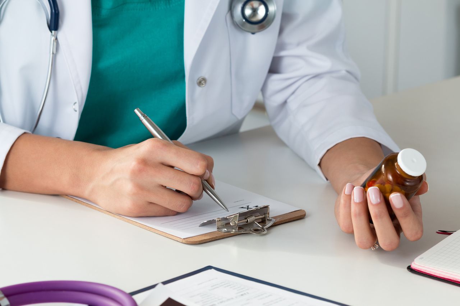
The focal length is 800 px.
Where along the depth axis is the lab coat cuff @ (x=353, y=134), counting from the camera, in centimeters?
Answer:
90.9 centimeters
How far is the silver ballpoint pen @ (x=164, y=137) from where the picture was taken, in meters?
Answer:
0.808 meters
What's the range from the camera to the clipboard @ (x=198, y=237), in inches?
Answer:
28.5 inches
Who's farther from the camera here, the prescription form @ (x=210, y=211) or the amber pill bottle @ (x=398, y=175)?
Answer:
the prescription form
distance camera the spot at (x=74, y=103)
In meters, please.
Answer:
0.915 meters
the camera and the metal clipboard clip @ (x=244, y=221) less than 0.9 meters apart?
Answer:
yes
